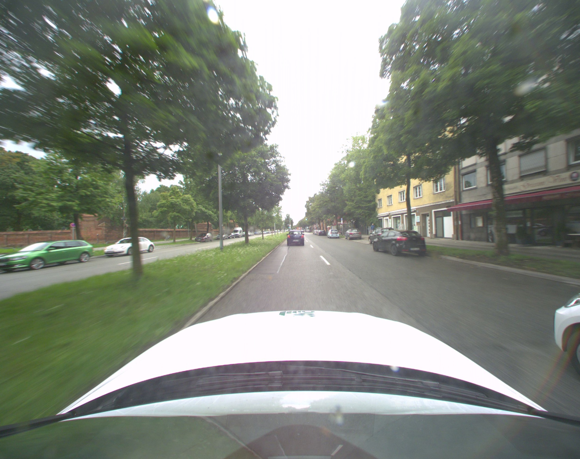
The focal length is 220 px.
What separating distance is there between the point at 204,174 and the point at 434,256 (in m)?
11.9

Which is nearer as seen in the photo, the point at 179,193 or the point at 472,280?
the point at 472,280

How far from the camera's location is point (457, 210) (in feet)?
56.4

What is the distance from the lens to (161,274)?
603 cm

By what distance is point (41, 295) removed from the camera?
4657mm

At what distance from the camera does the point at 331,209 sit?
142 ft

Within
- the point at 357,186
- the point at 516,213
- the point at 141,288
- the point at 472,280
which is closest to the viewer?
the point at 141,288

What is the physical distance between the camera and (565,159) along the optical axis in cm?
1138

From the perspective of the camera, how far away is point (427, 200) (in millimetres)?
22979

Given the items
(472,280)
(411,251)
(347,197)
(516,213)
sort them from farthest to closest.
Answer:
(347,197)
(516,213)
(411,251)
(472,280)

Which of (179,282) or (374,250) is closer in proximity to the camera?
(179,282)

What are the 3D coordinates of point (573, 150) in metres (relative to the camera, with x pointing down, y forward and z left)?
(-4.23, 11.89, -15.30)

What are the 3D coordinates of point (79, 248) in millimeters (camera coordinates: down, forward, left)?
(1252, 13674, 13492)

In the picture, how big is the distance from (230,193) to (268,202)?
9.35 feet

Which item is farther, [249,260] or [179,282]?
[249,260]

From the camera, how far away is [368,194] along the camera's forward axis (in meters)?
37.3

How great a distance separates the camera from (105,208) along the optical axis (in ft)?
64.0

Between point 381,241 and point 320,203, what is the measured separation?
96.4ft

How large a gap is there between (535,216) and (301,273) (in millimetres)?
15261

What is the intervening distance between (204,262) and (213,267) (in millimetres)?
1287

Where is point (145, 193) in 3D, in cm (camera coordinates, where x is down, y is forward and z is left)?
(-540, 3437, 2350)

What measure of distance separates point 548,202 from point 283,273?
51.5ft

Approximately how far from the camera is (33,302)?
423cm
